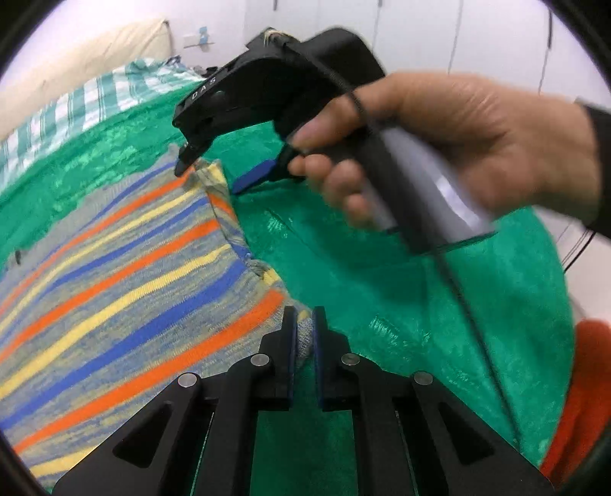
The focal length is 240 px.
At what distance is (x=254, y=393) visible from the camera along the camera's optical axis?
64mm

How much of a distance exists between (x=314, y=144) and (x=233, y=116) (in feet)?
0.212

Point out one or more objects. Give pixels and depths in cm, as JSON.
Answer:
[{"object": "striped knit garment", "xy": [126, 275], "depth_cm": 15.0}, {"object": "green blanket", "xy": [382, 275], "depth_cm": 18.9}]

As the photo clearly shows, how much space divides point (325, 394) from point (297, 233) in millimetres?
156

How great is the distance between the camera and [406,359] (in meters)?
0.147

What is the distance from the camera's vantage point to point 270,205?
8.82 inches

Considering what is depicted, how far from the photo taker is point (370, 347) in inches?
5.95

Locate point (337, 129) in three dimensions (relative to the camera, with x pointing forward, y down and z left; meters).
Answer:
(0.106, -0.062, -0.018)

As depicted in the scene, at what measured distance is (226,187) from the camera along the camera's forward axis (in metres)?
0.231

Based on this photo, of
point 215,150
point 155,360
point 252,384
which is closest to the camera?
point 252,384

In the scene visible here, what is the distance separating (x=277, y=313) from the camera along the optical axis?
0.147 metres

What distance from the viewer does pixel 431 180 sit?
9.4cm

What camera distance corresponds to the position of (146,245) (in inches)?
6.69

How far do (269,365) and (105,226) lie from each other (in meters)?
0.228

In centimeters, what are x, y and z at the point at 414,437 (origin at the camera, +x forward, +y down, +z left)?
(4.8, 5.4, -3.3)

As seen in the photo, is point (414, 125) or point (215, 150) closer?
point (414, 125)

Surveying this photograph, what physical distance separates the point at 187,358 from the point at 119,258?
0.113 meters

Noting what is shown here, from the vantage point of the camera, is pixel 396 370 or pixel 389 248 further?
pixel 389 248
